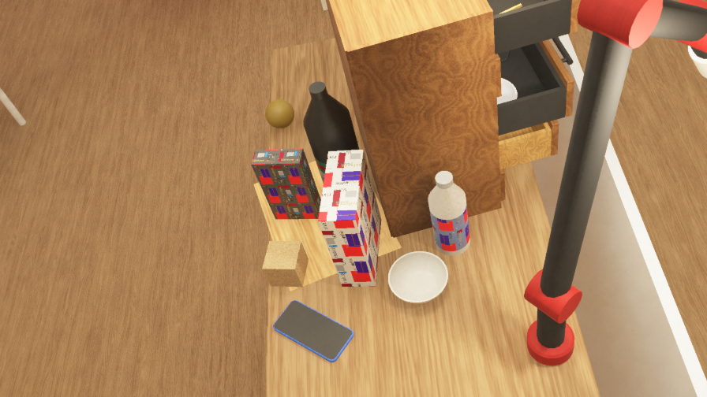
camera range to the bottle at <449, 216> (feet) = 4
camera range to the spot at pixel <436, 126> (feet) = 4
camera range to the bowl at <417, 277> (feet) = 4
camera range to the spot at pixel <634, 379> (feet) = 5
camera range to the phone at <313, 331> (feet) = 4
camera range to the box at <287, 183> (feet) = 5
